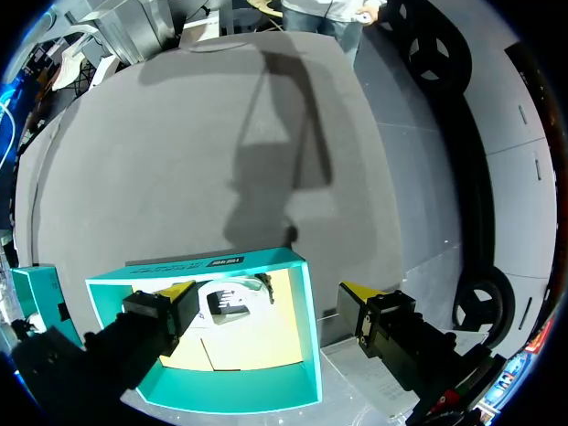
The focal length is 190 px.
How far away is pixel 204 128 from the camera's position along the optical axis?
361mm

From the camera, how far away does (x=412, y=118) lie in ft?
4.503

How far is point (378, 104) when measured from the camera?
1316 mm

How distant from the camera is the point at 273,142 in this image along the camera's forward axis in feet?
1.245

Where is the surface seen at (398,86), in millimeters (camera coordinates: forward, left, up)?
(1384, -1164, 1274)

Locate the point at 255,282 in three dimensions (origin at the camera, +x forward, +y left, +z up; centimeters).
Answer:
(28.1, 4.3, -10.6)

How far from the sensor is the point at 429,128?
140.3 cm

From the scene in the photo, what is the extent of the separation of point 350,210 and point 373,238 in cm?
8.5

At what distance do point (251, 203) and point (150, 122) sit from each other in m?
0.322

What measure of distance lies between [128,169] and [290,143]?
375 millimetres

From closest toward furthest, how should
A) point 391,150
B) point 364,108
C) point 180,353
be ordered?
point 180,353 → point 364,108 → point 391,150

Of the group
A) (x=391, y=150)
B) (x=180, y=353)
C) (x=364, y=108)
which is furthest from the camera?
(x=391, y=150)

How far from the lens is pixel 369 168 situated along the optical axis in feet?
1.342

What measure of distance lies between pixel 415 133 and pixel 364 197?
158.0 cm

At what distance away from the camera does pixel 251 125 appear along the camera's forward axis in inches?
14.75

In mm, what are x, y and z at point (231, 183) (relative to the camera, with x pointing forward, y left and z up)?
(364, 101, 58)

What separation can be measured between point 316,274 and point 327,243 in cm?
6.8

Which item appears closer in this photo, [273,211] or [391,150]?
[273,211]

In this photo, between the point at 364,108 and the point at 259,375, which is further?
the point at 364,108

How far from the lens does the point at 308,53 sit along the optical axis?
40.7 centimetres

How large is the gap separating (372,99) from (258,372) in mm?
1842

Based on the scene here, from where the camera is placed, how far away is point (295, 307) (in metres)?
0.338

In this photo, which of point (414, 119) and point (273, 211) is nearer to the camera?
point (273, 211)
